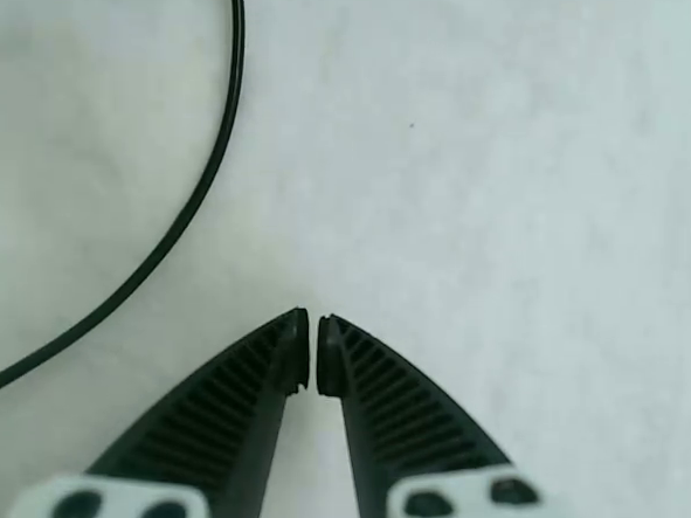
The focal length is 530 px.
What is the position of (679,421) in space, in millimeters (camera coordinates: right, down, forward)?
(86, 42, 141)

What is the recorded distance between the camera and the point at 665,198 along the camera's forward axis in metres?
0.145

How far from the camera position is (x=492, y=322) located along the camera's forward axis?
14.1 cm

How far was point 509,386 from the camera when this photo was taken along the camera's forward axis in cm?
14.0

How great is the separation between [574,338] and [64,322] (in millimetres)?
133

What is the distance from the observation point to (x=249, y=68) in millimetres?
145

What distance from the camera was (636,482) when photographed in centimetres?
13.9

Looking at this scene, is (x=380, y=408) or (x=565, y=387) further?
(x=565, y=387)

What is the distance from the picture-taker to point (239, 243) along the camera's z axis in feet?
0.462

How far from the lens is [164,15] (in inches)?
5.71

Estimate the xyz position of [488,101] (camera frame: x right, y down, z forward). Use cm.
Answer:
(3.9, -4.3, 14.6)

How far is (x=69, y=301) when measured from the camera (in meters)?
0.137

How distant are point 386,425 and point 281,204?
0.229ft

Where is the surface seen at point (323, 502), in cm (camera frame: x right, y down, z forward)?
(-0.6, 6.2, 13.6)

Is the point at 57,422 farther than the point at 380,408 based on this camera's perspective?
Yes

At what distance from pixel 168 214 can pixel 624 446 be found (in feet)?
0.437

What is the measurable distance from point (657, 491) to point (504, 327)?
0.057m

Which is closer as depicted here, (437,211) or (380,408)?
(380,408)

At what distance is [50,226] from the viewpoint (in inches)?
5.45

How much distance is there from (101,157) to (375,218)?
0.076 meters
